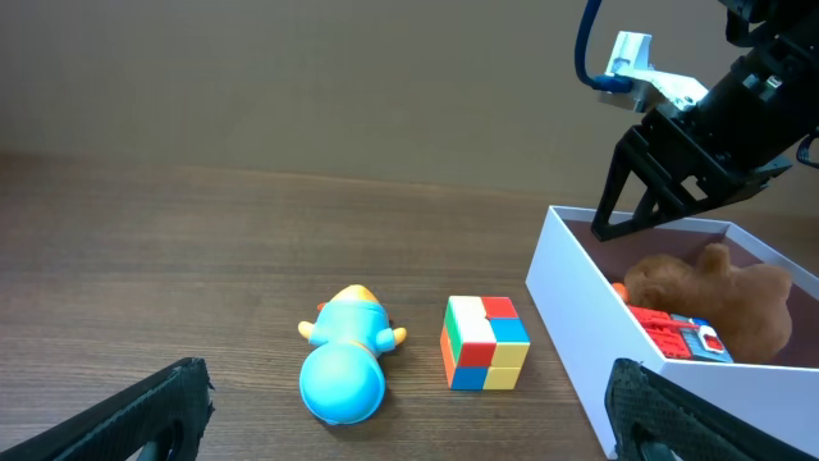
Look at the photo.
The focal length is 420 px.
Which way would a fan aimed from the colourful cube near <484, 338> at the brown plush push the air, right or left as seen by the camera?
right
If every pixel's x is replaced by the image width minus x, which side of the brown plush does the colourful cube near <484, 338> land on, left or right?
right
